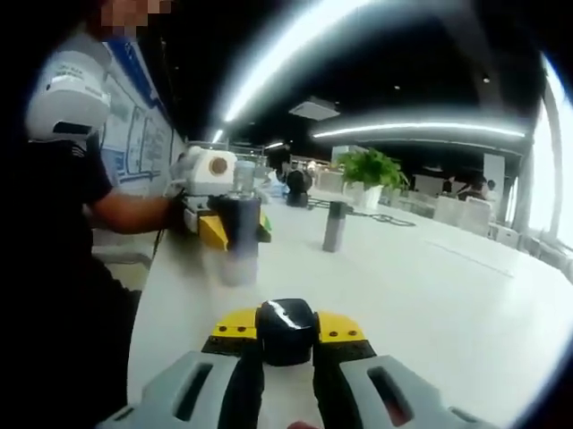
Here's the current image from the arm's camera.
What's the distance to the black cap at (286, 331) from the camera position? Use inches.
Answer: 3.3 in
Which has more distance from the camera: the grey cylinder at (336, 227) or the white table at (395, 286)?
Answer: the grey cylinder
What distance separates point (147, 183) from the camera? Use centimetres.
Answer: 288.4 cm
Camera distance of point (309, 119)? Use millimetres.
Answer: 4454 mm
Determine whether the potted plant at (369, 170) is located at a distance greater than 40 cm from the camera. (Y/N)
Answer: Y
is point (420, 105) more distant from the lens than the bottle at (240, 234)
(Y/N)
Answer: Y
